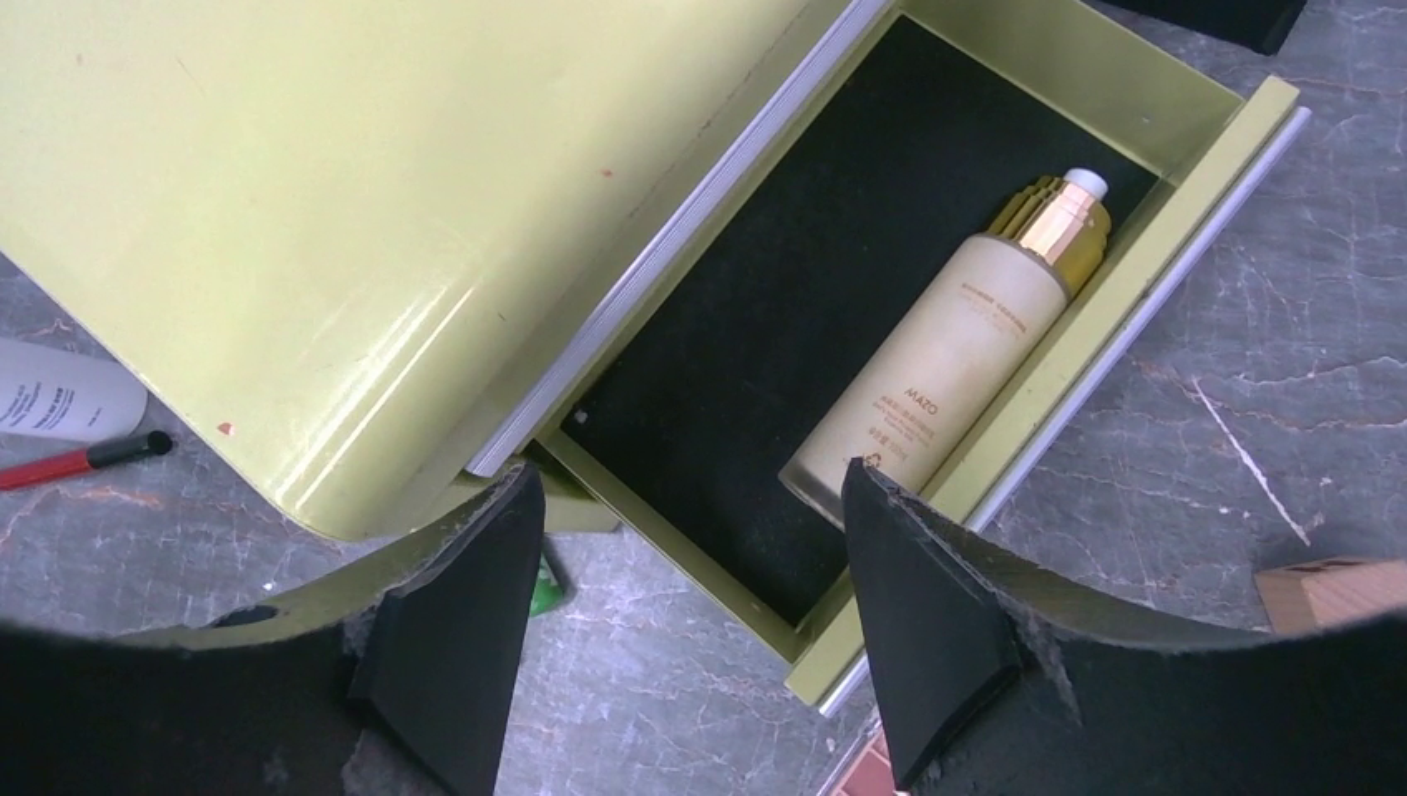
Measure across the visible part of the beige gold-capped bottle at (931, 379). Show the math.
Real size ≈ 15.2 cm
Opposite edges: (824, 515), (1095, 175)
Size in the image = sqrt((1095 - 824)^2 + (515 - 175)^2) = 435 px
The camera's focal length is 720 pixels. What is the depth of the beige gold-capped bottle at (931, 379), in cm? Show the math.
Depth = focal length * real size / size in the image = 720 * 15.2 / 435 = 25.2 cm
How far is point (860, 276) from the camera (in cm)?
28.9
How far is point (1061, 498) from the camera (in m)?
0.274
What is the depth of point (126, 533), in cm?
36.5
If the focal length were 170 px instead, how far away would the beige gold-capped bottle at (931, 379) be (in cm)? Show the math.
Depth = focal length * real size / size in the image = 170 * 15.2 / 435 = 5.9 cm
